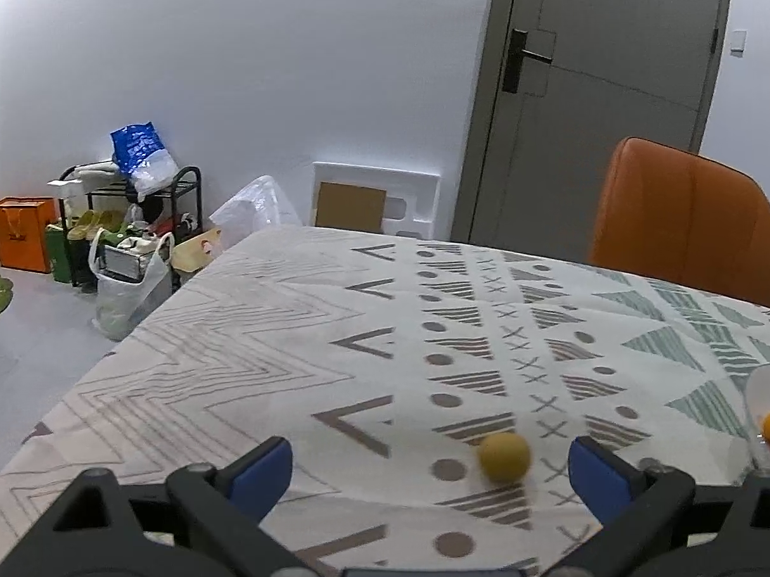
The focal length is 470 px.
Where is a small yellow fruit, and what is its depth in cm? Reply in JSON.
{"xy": [506, 457], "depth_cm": 23.1}
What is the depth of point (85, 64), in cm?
132.8
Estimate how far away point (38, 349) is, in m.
1.255
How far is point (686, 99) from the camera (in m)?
1.435
